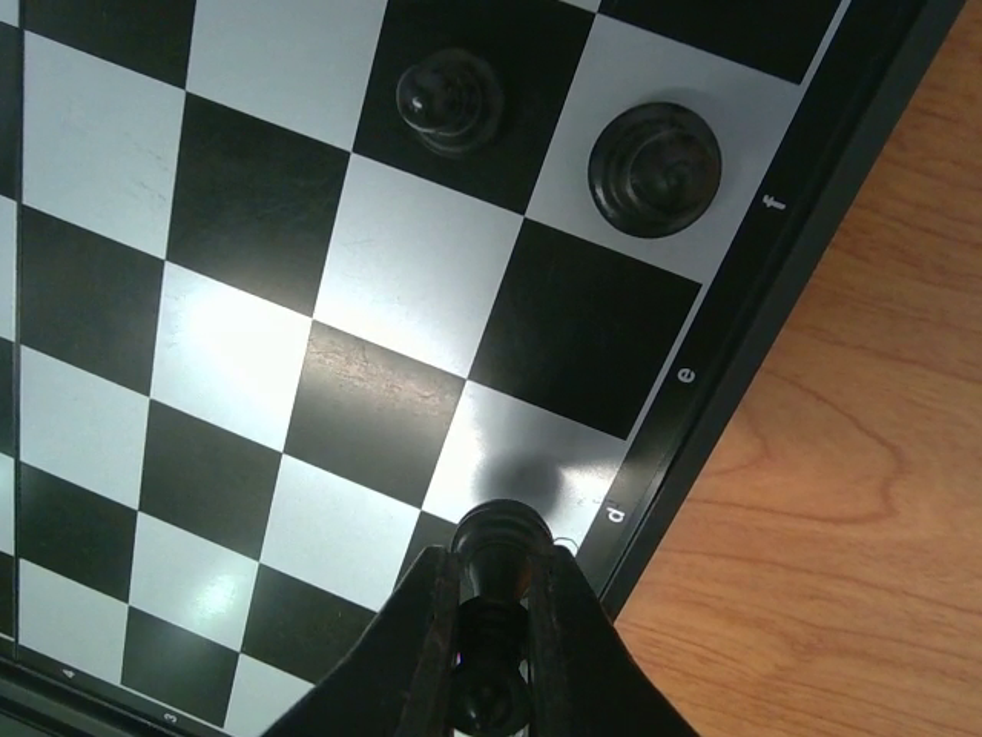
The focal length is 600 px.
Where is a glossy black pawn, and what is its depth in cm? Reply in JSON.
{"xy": [655, 160], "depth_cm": 6.6}
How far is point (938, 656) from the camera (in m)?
0.134
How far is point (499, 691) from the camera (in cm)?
7.8
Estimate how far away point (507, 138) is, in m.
0.097
